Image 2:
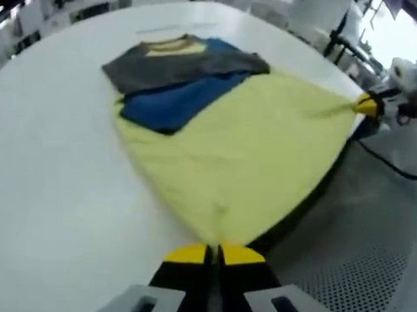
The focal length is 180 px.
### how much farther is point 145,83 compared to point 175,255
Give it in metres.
0.164

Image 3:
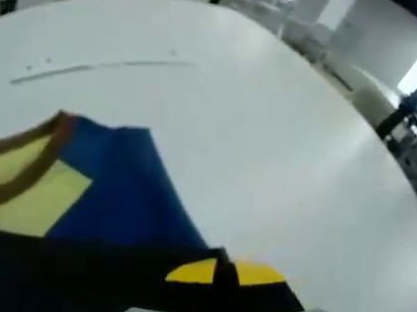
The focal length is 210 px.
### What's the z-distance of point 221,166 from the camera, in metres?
0.196

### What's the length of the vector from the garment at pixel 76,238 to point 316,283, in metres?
0.196

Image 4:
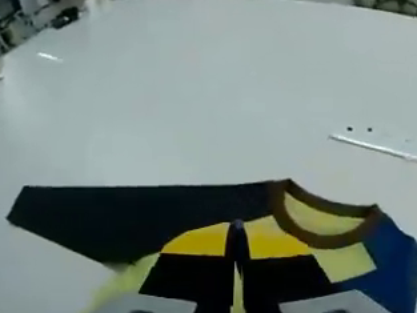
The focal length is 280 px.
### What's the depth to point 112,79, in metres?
0.678

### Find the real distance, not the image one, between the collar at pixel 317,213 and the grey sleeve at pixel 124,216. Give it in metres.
0.260

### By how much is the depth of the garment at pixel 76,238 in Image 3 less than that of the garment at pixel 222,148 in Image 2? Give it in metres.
0.093

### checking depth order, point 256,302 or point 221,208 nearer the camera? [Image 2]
point 256,302

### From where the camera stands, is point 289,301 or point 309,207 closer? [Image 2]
point 289,301

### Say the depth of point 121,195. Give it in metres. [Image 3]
0.142

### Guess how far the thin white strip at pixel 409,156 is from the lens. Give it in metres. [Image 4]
0.341

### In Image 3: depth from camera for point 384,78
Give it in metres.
2.912

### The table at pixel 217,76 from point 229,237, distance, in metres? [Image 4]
0.524

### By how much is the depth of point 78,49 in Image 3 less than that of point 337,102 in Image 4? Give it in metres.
0.195

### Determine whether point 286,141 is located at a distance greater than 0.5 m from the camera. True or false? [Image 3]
False.

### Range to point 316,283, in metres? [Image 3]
0.144

